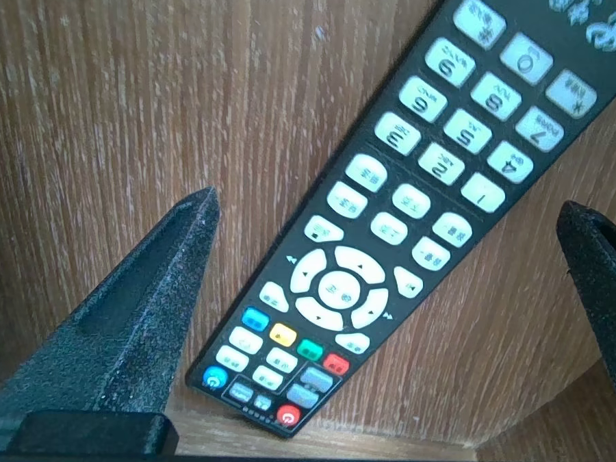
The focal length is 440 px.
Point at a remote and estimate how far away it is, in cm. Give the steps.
Pixel: (437, 175)
Edges: (358, 118), (483, 235)
Apparent size = √((483 - 358)² + (235 - 118)²) = 171 px
Physical size ≈ 4.7 cm
Distance = focal length × physical size / apparent size = 440 × 4.7 / 171 = 12.1 cm
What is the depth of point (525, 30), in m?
0.098
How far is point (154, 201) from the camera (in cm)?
15.1
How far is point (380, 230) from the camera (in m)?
0.126
